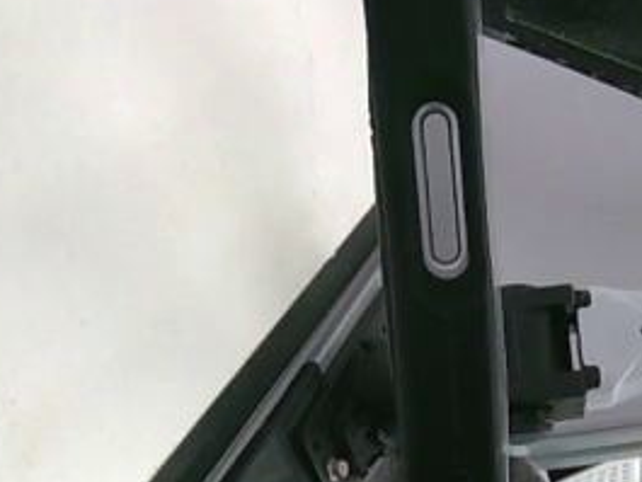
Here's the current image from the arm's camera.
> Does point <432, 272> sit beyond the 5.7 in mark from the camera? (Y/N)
N
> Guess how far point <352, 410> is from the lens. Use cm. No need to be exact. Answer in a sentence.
The distance from the camera to point <352, 410> is 57 cm.
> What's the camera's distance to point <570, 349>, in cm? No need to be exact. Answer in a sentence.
The z-distance from the camera to point <570, 349> is 52 cm.
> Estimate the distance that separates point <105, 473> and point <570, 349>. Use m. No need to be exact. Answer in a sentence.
A straight line from point <105, 473> to point <570, 349> would be 0.26 m long.
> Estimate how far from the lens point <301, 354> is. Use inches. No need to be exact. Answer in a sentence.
From the viewpoint of this photo, point <301, 354> is 22 in away.
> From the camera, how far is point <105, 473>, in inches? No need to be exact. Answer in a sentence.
Point <105, 473> sits 15 in from the camera.
